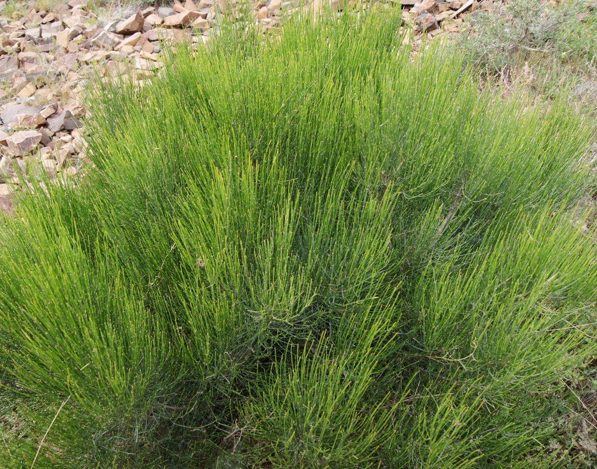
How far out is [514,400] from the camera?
58.2 inches

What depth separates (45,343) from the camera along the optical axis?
1.24 meters

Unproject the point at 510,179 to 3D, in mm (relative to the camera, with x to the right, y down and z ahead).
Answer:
(817, -212, 1815)

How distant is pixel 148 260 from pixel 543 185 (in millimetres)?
1531

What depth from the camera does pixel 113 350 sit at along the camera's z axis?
1.17 metres

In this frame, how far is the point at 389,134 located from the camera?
179cm

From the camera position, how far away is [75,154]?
3.30 metres

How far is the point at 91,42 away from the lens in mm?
4602

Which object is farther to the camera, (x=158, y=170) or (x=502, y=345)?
(x=158, y=170)

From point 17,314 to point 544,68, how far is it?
11.7 feet

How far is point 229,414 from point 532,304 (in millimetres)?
1034

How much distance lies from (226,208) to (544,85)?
2665mm

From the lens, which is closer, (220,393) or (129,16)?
(220,393)

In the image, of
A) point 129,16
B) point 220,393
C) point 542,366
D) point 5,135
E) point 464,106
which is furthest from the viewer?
point 129,16

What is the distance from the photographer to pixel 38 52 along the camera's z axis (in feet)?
15.4

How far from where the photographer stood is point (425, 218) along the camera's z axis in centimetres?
161

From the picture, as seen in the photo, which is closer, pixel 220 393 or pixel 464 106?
pixel 220 393

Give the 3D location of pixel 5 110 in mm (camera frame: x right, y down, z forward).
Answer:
(-2455, -1040, 3949)

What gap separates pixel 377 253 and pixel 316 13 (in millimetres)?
2229

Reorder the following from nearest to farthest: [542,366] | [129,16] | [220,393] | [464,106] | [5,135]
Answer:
[542,366] < [220,393] < [464,106] < [5,135] < [129,16]

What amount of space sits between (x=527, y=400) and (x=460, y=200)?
0.76 metres

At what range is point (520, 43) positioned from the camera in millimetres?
3555

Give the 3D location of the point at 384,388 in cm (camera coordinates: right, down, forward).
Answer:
(28, 50, 154)
